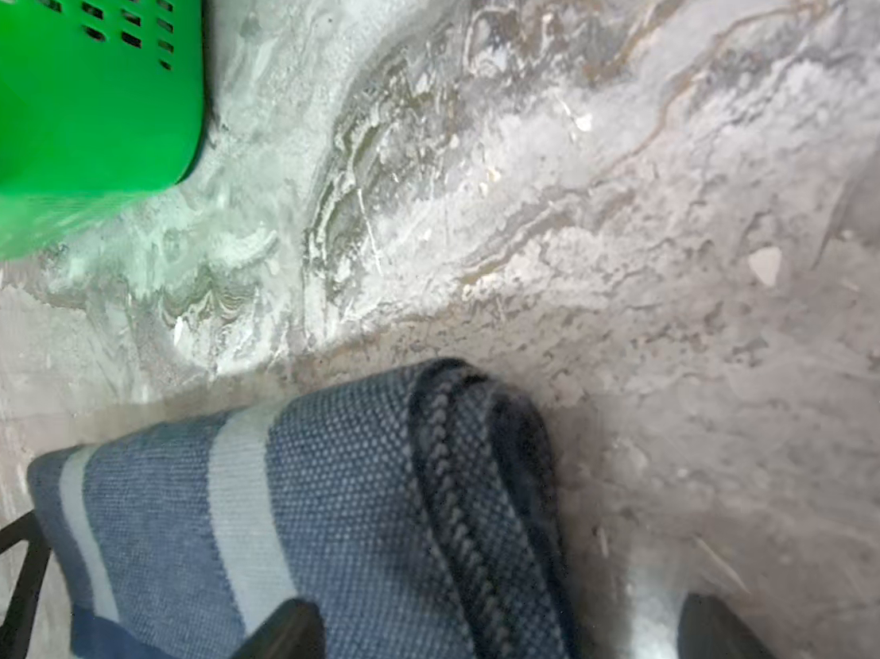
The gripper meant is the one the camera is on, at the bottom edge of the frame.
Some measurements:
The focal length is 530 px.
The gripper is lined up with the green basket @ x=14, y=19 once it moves 6.0 inches left and 3.7 inches up.
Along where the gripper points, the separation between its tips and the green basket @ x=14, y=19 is 4.7 inches.
